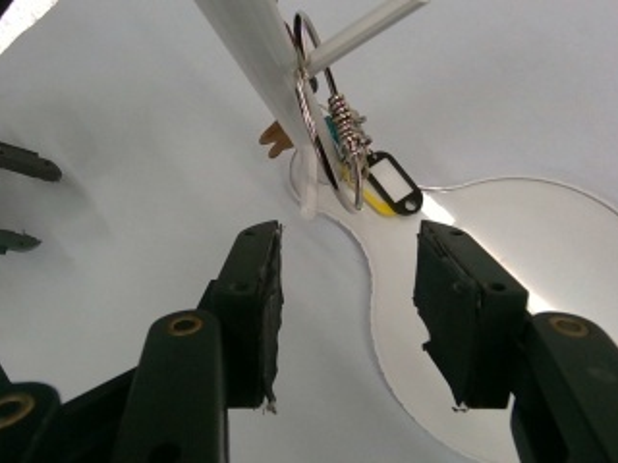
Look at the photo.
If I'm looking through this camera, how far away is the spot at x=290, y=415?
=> approximately 0.274 meters
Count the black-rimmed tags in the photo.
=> There is one black-rimmed tag.
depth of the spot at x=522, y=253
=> approximately 0.249 meters
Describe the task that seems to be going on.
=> A gripper seems to be reaching for a metal ring of key tags hanging on a white stand, or to have just hung it there.
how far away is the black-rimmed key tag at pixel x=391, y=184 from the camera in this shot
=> approximately 0.269 meters
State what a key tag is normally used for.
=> A key tag is normally used to label keys so they can be told apart.
